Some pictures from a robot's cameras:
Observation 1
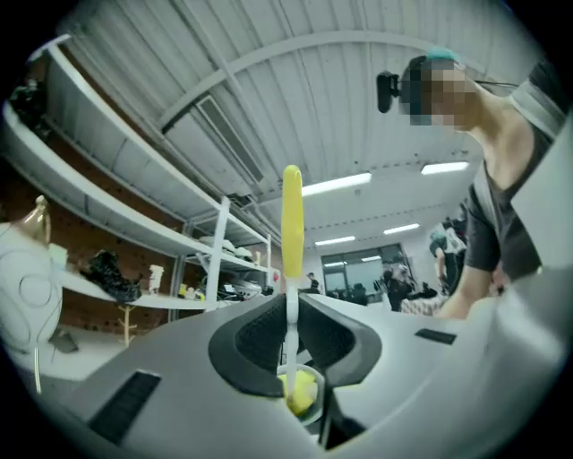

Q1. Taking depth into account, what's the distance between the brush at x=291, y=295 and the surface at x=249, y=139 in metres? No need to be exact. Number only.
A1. 2.1

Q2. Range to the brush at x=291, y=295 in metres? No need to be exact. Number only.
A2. 0.1

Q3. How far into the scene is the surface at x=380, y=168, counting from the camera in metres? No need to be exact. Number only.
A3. 2.1

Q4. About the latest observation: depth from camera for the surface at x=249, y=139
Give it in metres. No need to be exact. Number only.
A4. 1.6

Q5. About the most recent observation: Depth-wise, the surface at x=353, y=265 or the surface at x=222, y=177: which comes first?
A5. surface at x=222, y=177

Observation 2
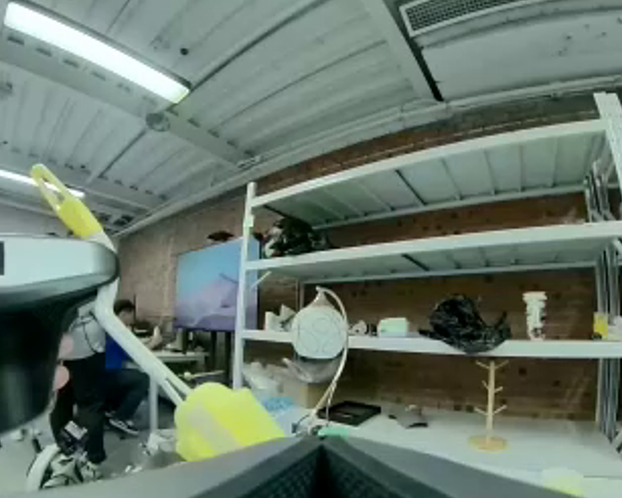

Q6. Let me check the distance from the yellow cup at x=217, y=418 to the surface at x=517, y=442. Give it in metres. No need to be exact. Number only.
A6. 1.4

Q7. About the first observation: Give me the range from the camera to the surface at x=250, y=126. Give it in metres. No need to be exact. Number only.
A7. 1.5

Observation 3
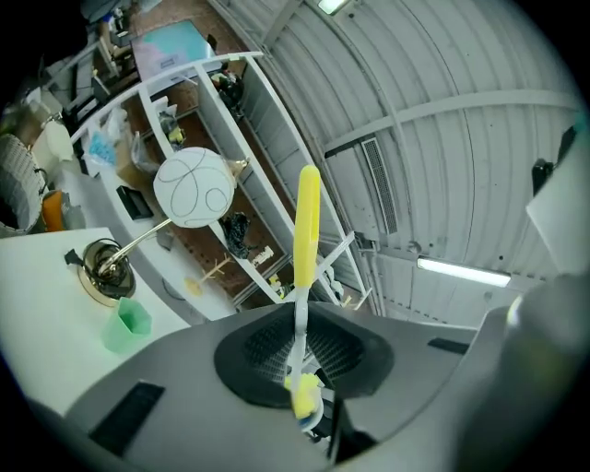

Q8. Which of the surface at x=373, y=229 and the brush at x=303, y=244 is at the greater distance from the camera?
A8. surface at x=373, y=229

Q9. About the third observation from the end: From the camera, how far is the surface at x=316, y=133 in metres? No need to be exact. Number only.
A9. 1.6

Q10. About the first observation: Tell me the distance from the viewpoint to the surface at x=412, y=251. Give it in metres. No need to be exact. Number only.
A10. 4.0

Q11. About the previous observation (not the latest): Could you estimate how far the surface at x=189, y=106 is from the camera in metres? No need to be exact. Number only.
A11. 2.7

